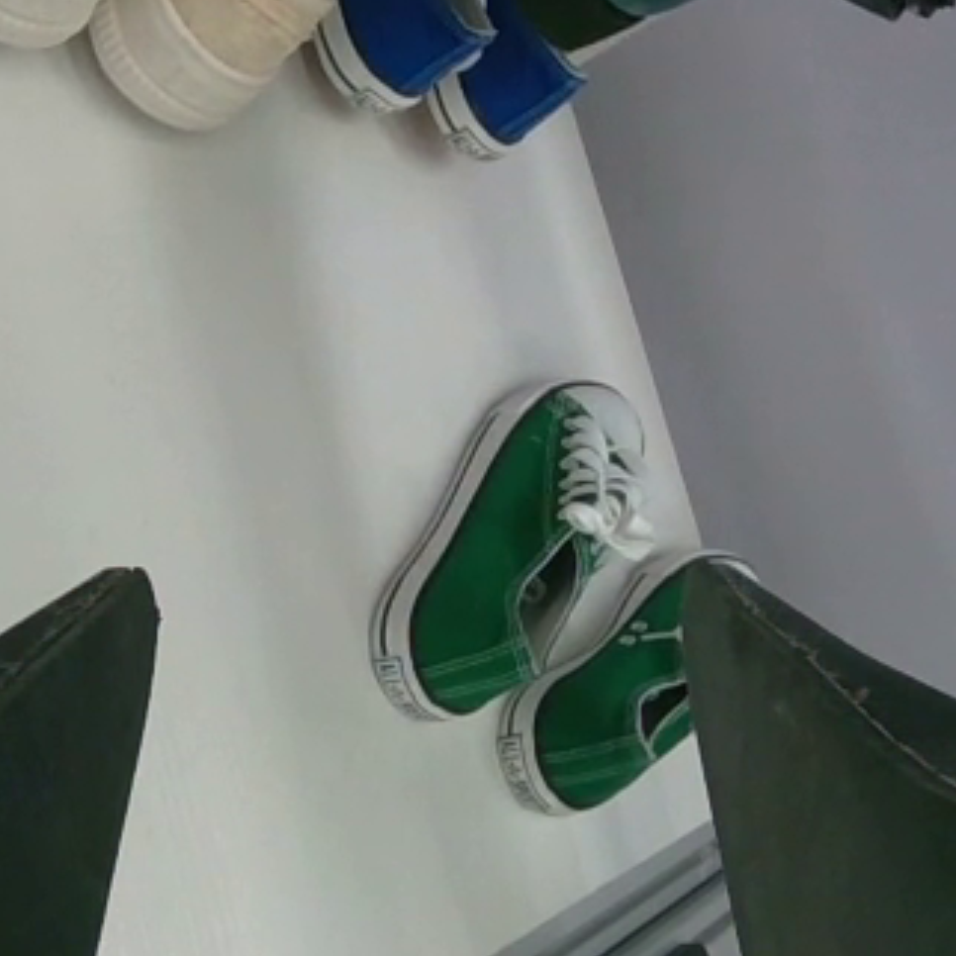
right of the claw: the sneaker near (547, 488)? Yep
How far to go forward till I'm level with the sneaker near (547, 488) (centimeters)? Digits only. 27.6
